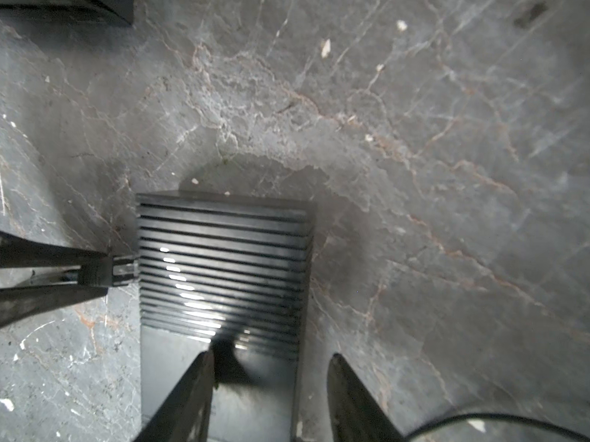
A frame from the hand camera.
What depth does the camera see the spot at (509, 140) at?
about 0.094m

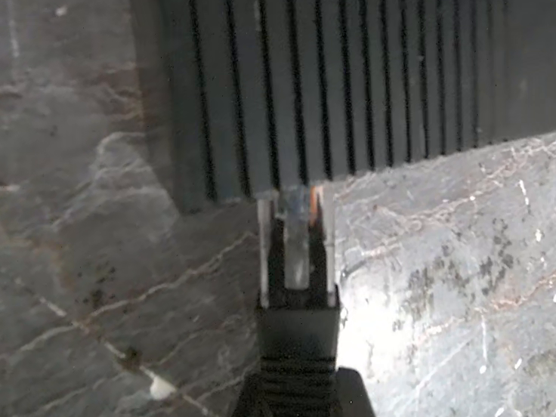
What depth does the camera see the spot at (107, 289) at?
about 0.089m

